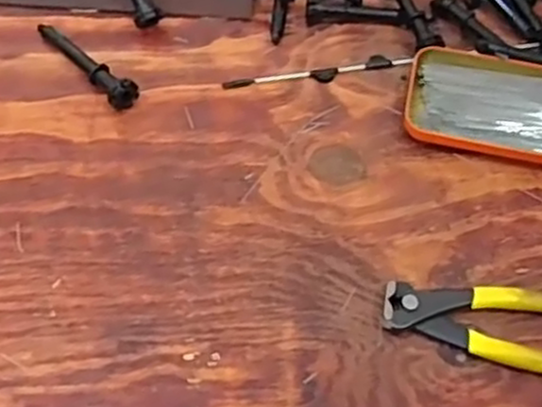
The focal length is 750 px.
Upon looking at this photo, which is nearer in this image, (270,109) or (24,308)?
(24,308)

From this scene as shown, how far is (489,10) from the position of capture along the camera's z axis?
0.563m

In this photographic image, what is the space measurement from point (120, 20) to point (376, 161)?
21.9cm

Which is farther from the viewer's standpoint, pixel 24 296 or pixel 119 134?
pixel 119 134

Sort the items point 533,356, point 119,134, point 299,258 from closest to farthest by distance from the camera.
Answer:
point 533,356, point 299,258, point 119,134

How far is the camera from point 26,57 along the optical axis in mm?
542

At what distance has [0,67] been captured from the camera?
53.7 centimetres

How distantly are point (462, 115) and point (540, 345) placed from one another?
0.167 meters

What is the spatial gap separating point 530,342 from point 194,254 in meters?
0.204

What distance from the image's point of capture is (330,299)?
44.5 centimetres

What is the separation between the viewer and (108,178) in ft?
1.595

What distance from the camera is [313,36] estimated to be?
55.6cm

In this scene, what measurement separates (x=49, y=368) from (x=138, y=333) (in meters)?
0.049

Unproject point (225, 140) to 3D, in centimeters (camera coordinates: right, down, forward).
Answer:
(-3.0, -4.2, 50.3)

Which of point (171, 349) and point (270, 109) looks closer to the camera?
point (171, 349)

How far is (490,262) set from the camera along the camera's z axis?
457mm

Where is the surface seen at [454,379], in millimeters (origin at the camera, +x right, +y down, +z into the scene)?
(104, 99, 422)

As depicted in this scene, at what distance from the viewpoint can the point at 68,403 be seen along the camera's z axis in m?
0.415

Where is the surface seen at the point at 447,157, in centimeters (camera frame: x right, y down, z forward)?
(11.9, -3.1, 49.6)

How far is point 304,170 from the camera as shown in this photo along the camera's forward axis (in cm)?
48.9

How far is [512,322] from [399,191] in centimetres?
10.8

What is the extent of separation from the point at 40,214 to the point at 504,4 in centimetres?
36.7

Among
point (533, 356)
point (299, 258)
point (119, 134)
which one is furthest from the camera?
point (119, 134)
